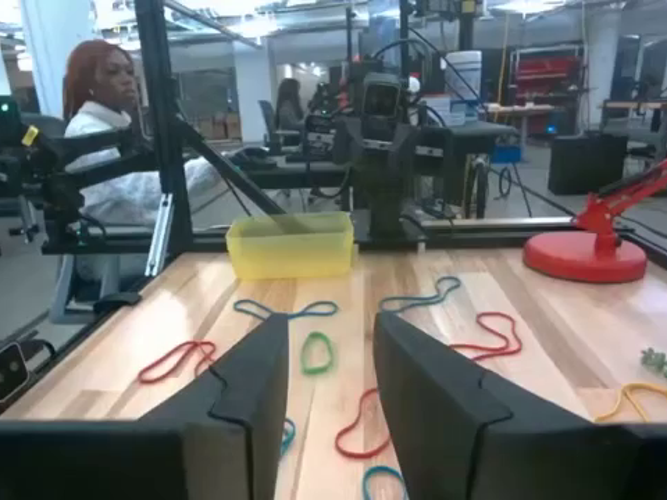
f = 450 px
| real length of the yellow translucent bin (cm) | 17.6 |
